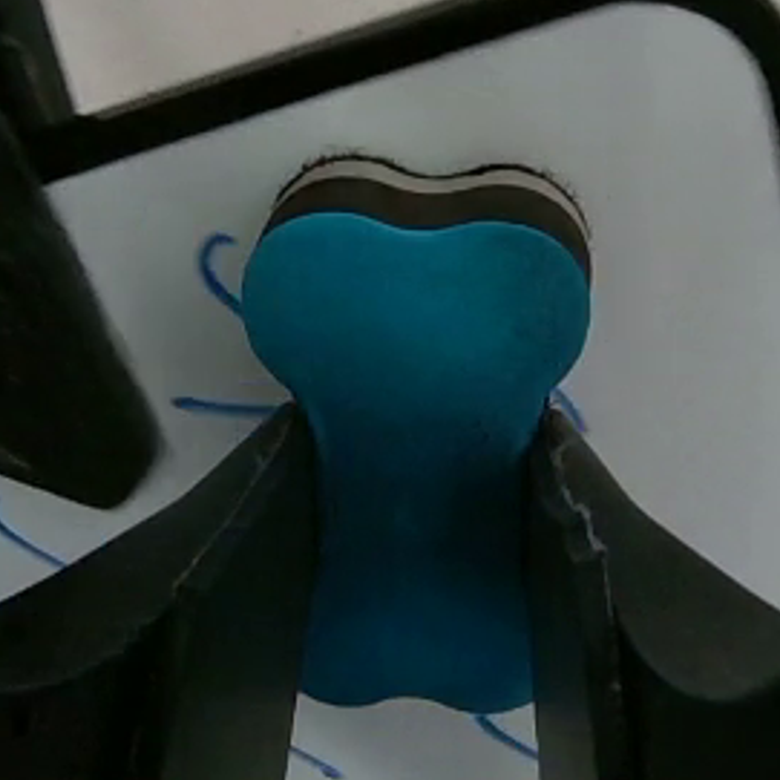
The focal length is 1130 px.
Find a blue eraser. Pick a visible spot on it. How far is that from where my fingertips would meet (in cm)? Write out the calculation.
Where the fingertips would meet: at (422, 436), depth: about 14.9 cm
Blue eraser: at (413, 309), depth: about 11.9 cm
Ahead = object depth - fingertip depth = 11.9 - 14.9 = -3.0 cm
Right of the fingertips: about 0.0 cm
Down from the fingertips: about -1.7 cm
Total distance = sqrt(ahead^2 + right^2 + down^2) = sqrt((-3.0)^2 + 0.0^2 + (-1.7)^2) = 3.4 cm
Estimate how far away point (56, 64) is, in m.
0.147
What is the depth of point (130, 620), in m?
0.079
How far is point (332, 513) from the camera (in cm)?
13.0
